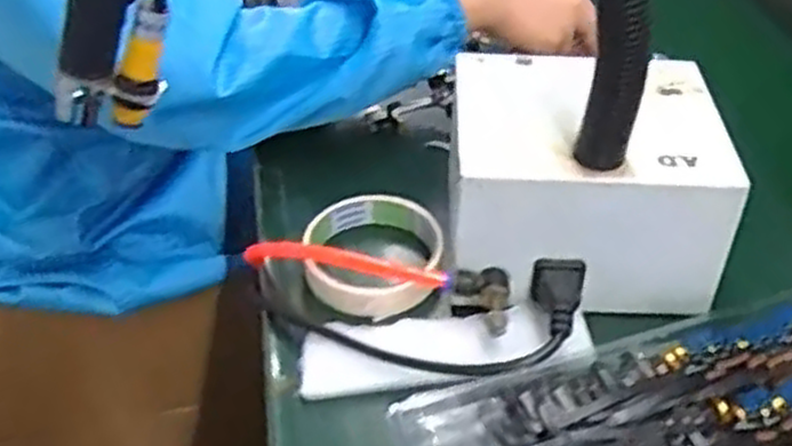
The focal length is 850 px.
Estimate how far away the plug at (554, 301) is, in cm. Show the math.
Opposite edges: (553, 258), (553, 335)
Physical size ~ 4.3 cm
Apparent size = 335 - 258 = 77 px
Distance = focal length * physical size / apparent size = 850 * 4.3 / 77 = 47.5 cm
